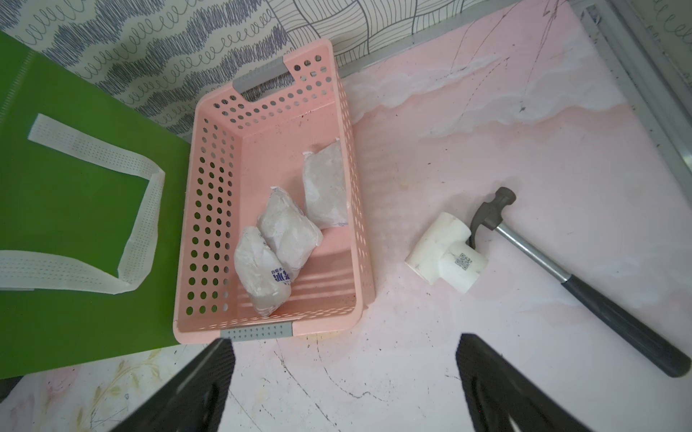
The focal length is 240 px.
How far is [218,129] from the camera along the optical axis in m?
0.37

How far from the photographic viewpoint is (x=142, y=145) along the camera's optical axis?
276 millimetres

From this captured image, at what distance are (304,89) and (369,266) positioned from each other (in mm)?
243

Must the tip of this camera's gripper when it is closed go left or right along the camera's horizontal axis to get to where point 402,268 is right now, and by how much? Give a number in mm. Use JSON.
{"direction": "right", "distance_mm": 64}

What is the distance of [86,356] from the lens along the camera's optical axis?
201 mm

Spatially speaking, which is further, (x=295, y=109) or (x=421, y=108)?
(x=295, y=109)

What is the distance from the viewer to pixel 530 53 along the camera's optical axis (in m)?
0.28

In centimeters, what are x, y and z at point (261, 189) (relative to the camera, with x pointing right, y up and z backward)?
(-12.5, 3.1, -37.1)

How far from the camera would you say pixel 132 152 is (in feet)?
0.85

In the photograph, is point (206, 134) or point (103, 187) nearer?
point (103, 187)

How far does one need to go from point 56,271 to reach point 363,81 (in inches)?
14.94

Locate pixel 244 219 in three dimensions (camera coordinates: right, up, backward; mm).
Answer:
(-150, -11, -370)

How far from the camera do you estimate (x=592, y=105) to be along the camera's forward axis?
243mm

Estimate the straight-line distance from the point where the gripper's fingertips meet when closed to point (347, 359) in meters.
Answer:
0.19

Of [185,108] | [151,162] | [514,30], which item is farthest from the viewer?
[185,108]

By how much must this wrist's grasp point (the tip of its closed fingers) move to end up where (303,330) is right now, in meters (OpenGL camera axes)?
(-0.034, -0.043, -0.107)

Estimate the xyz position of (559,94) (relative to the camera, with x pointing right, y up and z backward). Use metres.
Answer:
(0.231, 0.116, -0.257)

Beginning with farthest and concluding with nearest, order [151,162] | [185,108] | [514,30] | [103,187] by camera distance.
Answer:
[185,108]
[514,30]
[151,162]
[103,187]

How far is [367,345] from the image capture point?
10.12 inches

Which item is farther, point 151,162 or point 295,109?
point 295,109

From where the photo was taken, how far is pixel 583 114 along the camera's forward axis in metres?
0.24

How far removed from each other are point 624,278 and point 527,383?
222mm

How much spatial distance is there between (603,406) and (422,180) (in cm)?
22.6

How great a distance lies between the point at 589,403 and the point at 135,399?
533mm

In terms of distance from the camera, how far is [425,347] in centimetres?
23.7

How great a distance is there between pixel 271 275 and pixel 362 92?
266 millimetres

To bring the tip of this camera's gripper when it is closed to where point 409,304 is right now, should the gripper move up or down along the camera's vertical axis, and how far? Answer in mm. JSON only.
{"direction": "down", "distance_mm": 40}
